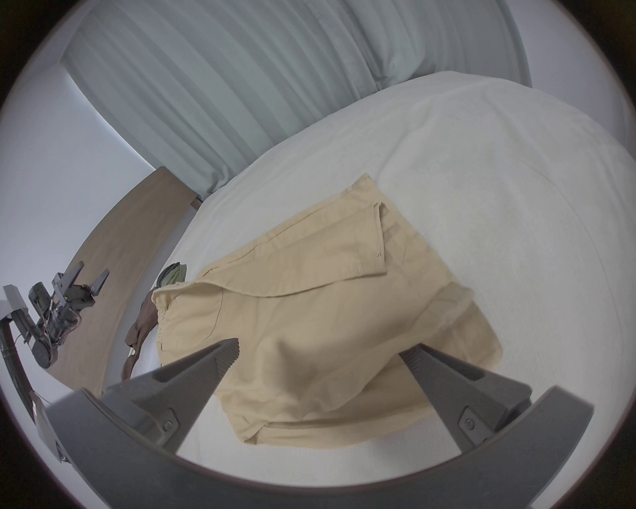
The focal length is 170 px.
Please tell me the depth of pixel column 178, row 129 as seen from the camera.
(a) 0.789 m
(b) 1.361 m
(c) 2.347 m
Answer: (a) 0.789 m
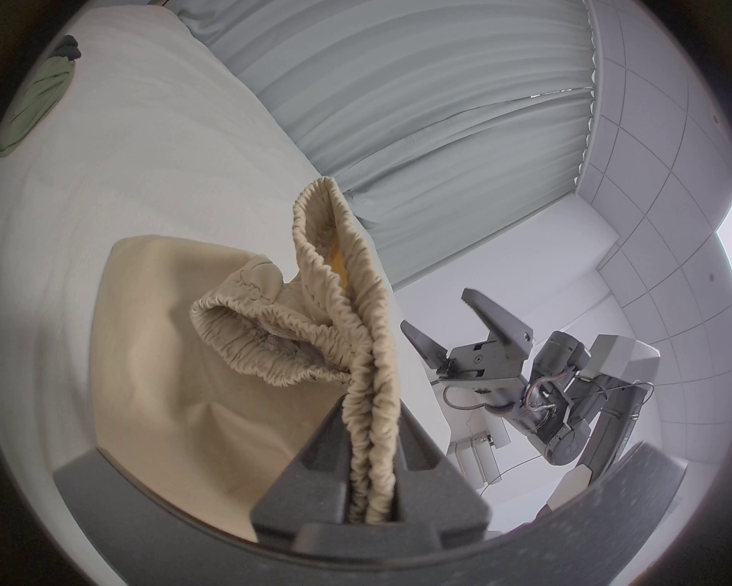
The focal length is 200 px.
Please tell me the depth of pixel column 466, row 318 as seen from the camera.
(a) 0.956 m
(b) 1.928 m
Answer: (b) 1.928 m
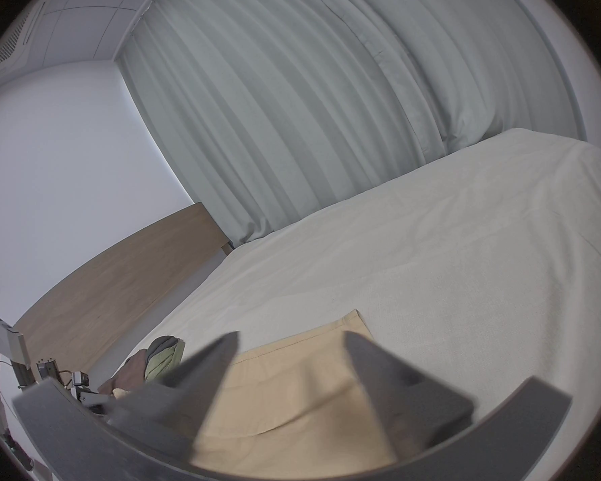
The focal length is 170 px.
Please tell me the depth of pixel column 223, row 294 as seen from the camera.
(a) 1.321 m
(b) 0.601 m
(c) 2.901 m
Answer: (b) 0.601 m
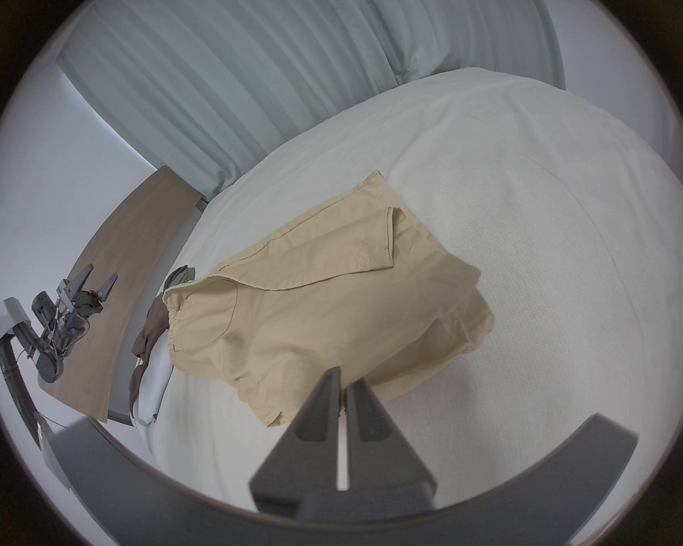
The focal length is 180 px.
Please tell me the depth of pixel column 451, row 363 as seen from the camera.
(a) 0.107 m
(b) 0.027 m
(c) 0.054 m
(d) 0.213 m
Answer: (a) 0.107 m
